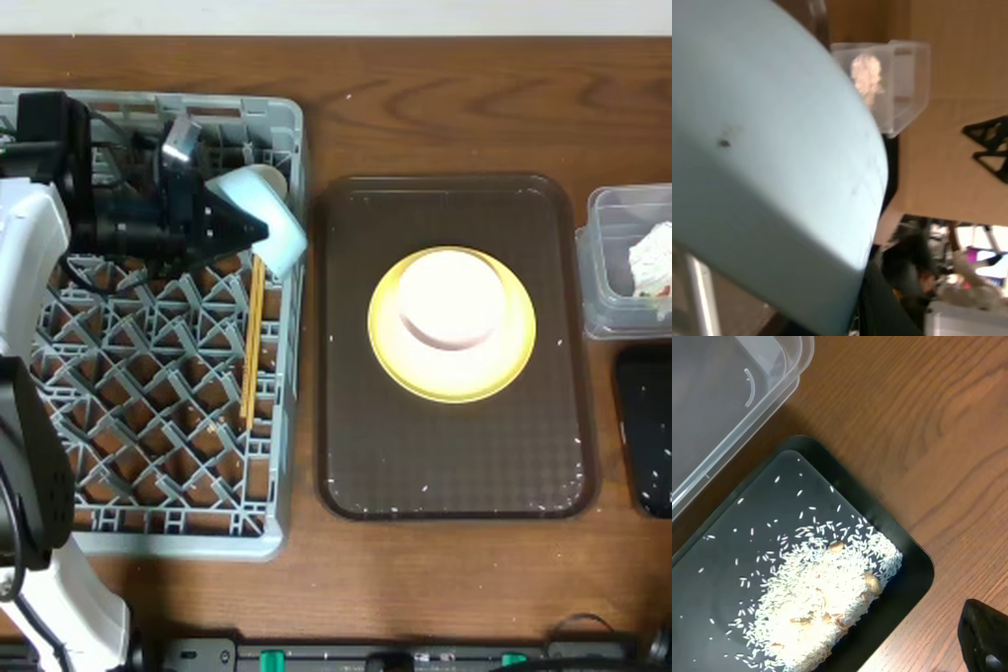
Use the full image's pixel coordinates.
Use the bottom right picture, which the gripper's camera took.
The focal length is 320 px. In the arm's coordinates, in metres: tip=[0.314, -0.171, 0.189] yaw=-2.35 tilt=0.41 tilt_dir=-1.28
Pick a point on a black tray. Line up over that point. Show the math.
Black tray: at (708, 584)
Where the gripper would land: (751, 535)
Offset right in the image ~ -0.038 m
Offset up in the image ~ -0.044 m
Image right, in the arm's axes = (cos(yaw), sin(yaw)) = (cos(-2.35), sin(-2.35)) = (-0.703, -0.711)
Image up, in the arm's axes = (-sin(yaw), cos(yaw)) = (0.711, -0.703)
Move = offset right * image right + offset up * image up = -0.038 * (-0.703, -0.711) + (-0.044) * (0.711, -0.703) = (-0.005, 0.058) m
New position = tip + move = (0.314, -0.171) + (-0.005, 0.058) = (0.309, -0.113) m
Length of the move = sqrt((-0.005)**2 + 0.058**2) = 0.058 m
Lined up before moving (within 0.02 m)? 0.058 >= 0.02, so no
